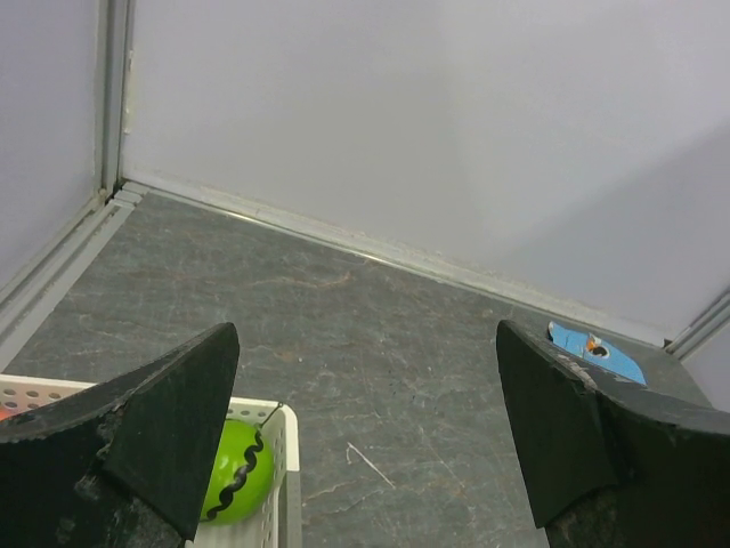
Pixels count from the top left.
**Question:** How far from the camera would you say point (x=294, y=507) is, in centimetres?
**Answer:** 34 cm

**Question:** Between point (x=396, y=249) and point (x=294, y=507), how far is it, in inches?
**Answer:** 22 in

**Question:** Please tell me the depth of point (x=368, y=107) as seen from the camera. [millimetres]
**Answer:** 686 mm

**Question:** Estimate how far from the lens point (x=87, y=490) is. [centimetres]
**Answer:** 7 cm

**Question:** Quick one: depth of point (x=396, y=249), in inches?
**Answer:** 33 in

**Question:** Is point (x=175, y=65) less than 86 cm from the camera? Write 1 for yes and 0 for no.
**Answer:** 1

